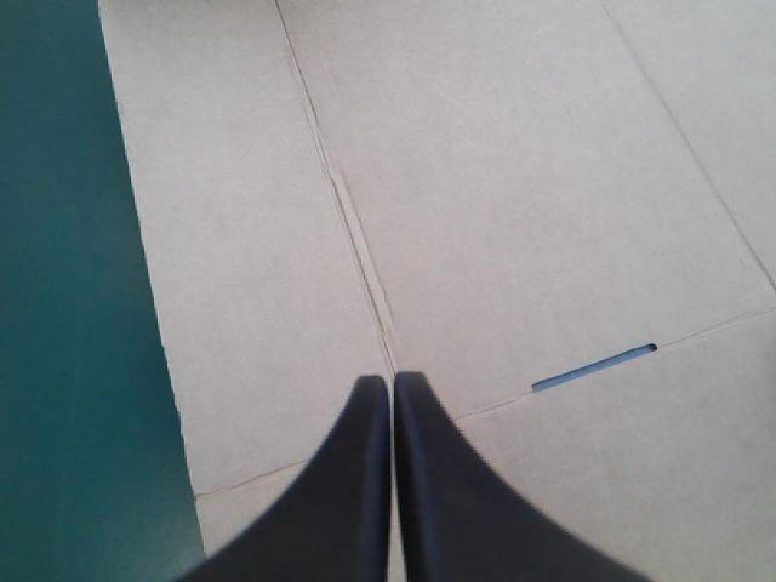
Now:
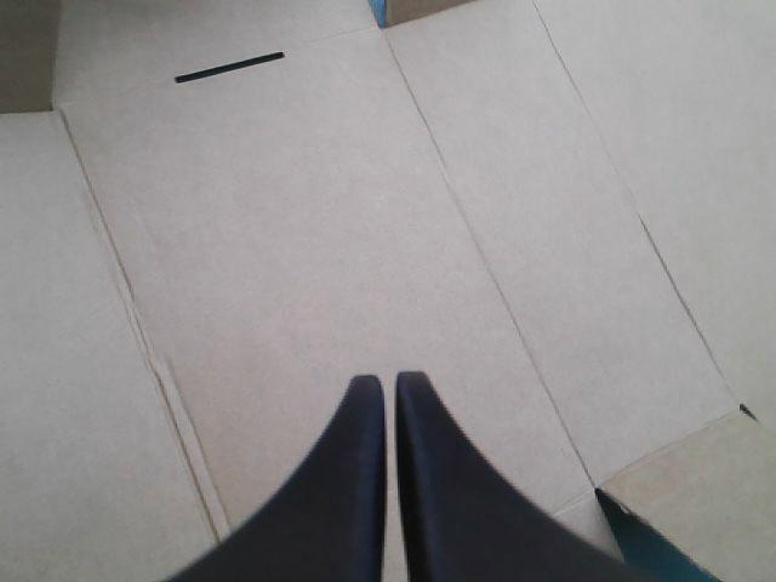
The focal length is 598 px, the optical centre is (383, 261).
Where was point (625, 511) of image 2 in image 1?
out of view
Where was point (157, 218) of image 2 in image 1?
[327, 55]
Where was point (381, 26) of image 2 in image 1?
out of view
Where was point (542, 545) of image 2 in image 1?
on the gripper
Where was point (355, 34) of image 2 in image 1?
out of view
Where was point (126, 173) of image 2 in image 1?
[304, 23]
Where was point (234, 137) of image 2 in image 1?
out of view
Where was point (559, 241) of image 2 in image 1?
[740, 52]
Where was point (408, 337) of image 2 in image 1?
[556, 148]
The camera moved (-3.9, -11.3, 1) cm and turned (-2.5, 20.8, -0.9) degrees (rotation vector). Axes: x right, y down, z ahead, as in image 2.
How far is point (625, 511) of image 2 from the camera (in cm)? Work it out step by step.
Same point in image 1: out of view, so can't triangulate
Depth ≈ 31.1 cm
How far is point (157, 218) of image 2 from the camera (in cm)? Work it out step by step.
Same point in image 1: (327, 55)
Lens distortion: small
With the camera's turn undone = (327, 55) rotated by (2.5, -20.8, 0.9) degrees = (90, -2)
Parallax in y = -2 - 218 = -220 px
Pixels from centre = -2 - 261 = -263 px
Depth = (focal length * move down - pixels from centre * move ahead) / parallax = (598 * (-11.3) - (-263) * 1) / (-220) = (-6757.4 - (-263)) / (-220) = -6494.4 / (-220) = 29.5 cm
